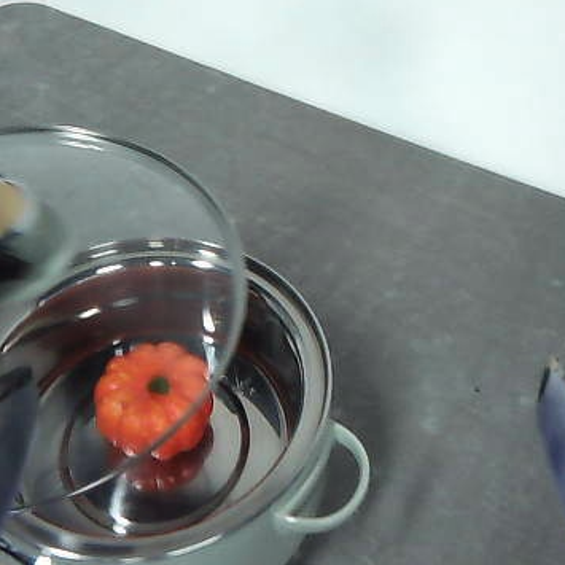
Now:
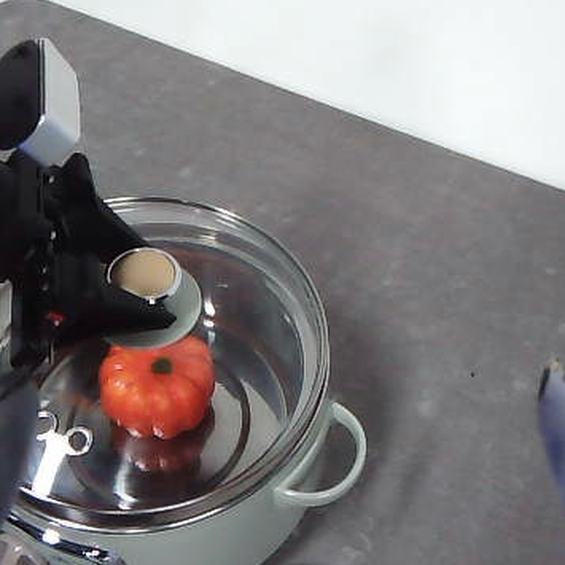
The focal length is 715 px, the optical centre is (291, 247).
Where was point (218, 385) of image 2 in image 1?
[217, 405]
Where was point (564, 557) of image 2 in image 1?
out of view
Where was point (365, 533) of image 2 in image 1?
[367, 556]
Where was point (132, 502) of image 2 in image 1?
[129, 525]
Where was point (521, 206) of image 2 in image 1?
[525, 215]
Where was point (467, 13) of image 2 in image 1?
[470, 20]
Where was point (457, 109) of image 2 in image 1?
[460, 117]
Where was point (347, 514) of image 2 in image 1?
[349, 537]
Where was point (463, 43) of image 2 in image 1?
[467, 51]
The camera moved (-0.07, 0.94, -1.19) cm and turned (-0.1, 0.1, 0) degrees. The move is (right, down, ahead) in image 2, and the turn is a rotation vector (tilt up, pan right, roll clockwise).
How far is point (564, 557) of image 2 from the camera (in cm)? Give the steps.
In image 1: out of view, so can't triangulate
Depth ~ 52.5 cm
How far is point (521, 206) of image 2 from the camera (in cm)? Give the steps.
In image 1: (525, 215)
Lens distortion: small
Corrected for the turn = (525, 215) rotated by (0.1, -0.1, 0) degrees = (524, 214)
Disparity in y = 214 - 206 = 8 px, too small to triangulate
Depth ~ 78.5 cm
